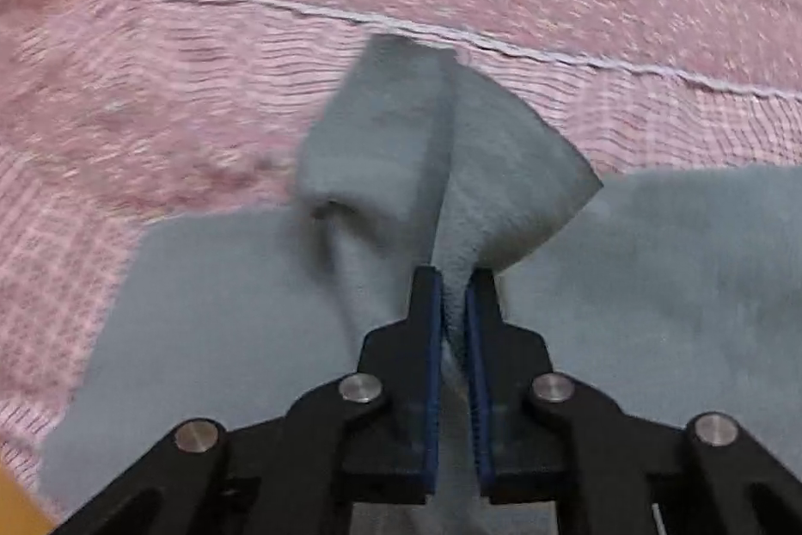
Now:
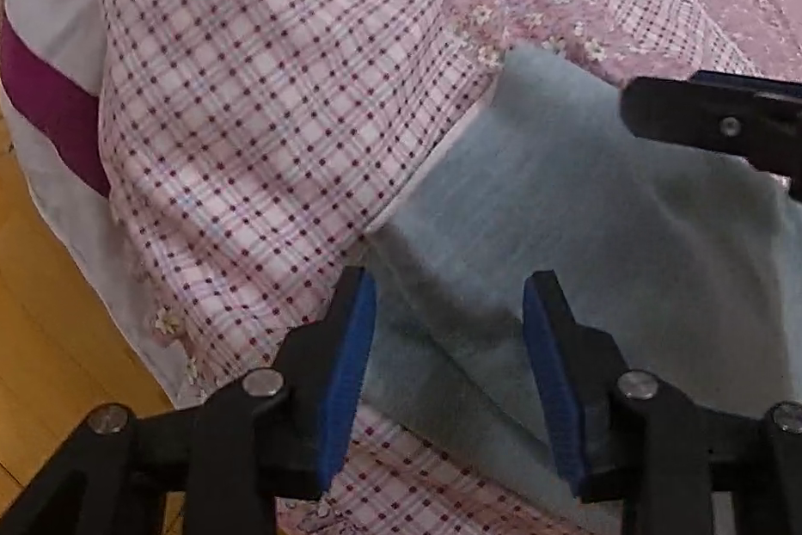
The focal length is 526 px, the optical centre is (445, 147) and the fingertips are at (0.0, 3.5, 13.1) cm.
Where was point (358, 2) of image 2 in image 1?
[27, 243]
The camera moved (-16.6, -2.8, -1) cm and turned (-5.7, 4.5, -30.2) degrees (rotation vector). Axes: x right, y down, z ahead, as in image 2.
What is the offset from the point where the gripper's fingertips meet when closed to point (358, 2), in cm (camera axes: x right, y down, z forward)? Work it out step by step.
Match in image 1: (27, 243)
Lens distortion: too large to triangulate
Estimated depth ≈ 17.0 cm
Right of the camera ≈ -2.9 cm
Down from the camera ≈ -4.9 cm
Offset = (right, down, depth) − fingertips = (-2.9, -4.9, 17.0) − (0.0, 3.5, 13.1) = (-2.9, -8.4, 3.9) cm
If I closed now, would that point be between the fingertips? no
